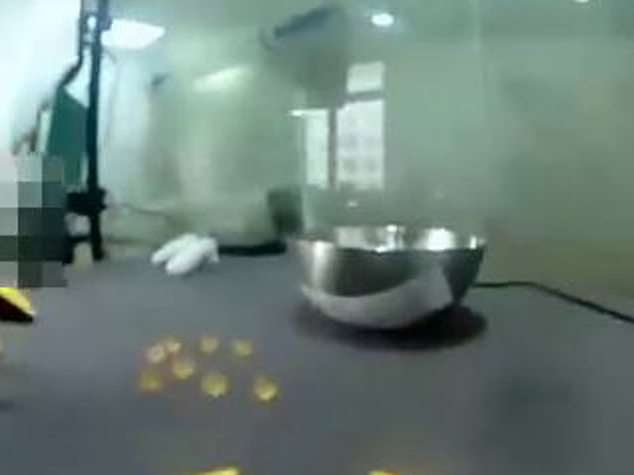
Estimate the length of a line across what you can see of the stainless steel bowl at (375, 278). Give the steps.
Physical span ≈ 15.3 cm
Edge pixels: (304, 277), (475, 277)
Span in the image = 475 − 304 = 171 px
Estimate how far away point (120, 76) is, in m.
1.457
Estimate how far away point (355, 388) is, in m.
0.290
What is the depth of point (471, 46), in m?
0.591
